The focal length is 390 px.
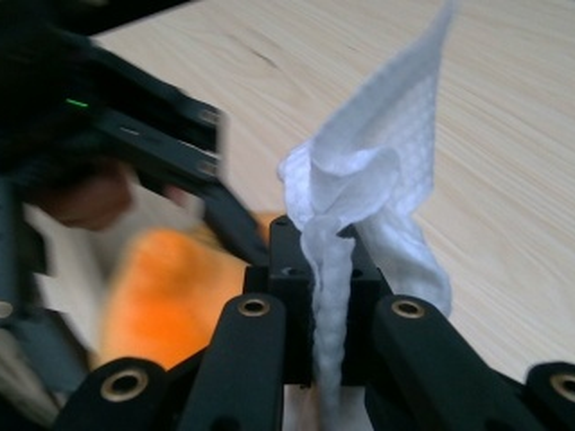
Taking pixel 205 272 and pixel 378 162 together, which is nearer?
pixel 378 162

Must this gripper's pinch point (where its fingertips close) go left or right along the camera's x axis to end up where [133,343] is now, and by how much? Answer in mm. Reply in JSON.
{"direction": "left", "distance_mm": 50}

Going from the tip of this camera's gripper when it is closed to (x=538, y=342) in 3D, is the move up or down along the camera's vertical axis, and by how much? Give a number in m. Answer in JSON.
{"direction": "down", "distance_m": 0.058}

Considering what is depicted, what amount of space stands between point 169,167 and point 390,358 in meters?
0.11

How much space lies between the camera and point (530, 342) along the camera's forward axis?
21.1cm

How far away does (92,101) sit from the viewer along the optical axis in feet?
0.44

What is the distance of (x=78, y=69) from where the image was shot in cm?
12.9

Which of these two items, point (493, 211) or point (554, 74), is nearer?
point (493, 211)

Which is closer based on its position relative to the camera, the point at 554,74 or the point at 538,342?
the point at 538,342

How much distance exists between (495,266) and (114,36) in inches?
18.13

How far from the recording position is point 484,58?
386mm

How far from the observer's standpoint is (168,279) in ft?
0.41

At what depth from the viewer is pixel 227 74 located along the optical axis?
1.271 ft

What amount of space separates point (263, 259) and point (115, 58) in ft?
0.31

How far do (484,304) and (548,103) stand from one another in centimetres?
21.4

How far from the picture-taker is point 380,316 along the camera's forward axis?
0.226 feet

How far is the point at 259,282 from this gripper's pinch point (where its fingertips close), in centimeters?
2.6

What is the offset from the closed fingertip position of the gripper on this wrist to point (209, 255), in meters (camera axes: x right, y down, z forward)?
(-0.029, 0.004, 0.012)

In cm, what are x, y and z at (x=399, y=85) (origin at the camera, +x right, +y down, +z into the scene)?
(2.7, -3.1, 9.5)

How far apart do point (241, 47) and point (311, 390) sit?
40.6cm

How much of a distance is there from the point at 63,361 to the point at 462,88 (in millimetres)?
367

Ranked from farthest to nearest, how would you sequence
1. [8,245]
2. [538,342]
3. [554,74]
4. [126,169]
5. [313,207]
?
[554,74]
[538,342]
[126,169]
[8,245]
[313,207]

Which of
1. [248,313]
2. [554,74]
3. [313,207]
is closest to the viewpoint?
[248,313]

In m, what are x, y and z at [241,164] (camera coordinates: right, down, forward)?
(-0.036, -0.040, 0.305)

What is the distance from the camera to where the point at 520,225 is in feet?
0.85

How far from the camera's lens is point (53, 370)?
109mm

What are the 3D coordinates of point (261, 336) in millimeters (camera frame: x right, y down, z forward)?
(-4, 19, 62)
